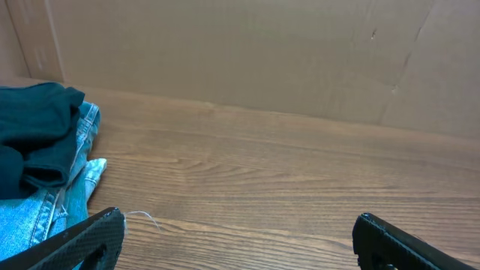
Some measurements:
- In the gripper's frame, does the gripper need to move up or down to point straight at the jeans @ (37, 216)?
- down
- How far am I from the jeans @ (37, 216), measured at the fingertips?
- 0.199 metres
